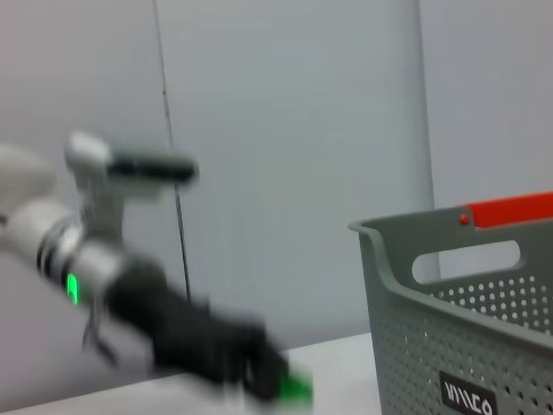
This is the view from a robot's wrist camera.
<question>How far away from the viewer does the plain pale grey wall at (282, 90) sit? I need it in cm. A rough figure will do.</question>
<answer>90</answer>
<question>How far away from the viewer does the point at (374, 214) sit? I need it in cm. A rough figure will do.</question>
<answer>95</answer>
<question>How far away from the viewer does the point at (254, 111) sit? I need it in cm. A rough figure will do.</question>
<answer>89</answer>
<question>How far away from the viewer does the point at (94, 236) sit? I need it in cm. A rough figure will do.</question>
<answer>56</answer>
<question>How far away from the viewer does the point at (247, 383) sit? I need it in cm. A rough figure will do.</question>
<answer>49</answer>
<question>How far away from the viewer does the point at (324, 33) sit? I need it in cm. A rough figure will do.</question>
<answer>90</answer>
